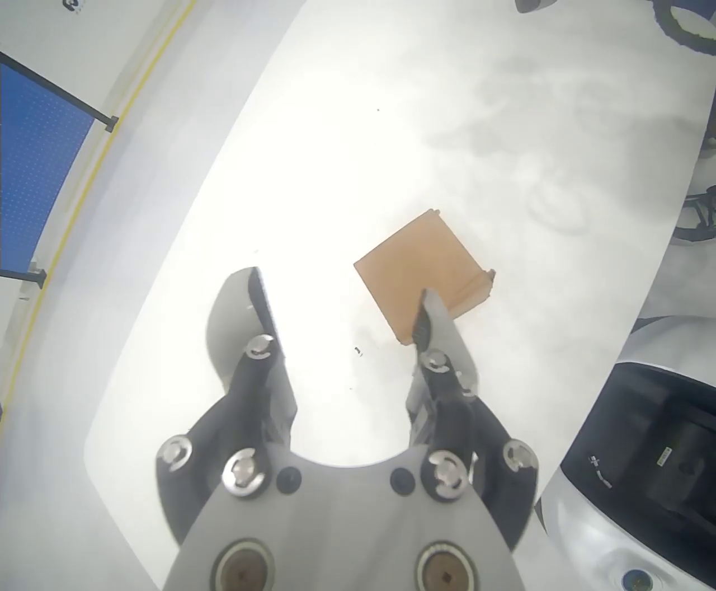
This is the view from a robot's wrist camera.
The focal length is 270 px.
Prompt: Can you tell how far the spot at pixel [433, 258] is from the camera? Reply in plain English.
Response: The distance from the camera to the spot at pixel [433, 258] is 21.0 centimeters.

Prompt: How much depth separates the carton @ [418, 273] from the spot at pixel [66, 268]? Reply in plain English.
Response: The extra depth of the spot at pixel [66, 268] over the carton @ [418, 273] is 192.1 centimeters.

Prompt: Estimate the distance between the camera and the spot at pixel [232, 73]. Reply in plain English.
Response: From the lens, the spot at pixel [232, 73] is about 162.8 centimeters away.

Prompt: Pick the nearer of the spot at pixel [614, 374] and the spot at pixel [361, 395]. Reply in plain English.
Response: In the comparison between the spot at pixel [614, 374] and the spot at pixel [361, 395], the closer to the camera is the spot at pixel [361, 395].

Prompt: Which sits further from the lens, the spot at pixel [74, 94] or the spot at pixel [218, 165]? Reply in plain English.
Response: Comparing the spot at pixel [218, 165] with the spot at pixel [74, 94], the object at greater depth is the spot at pixel [74, 94].

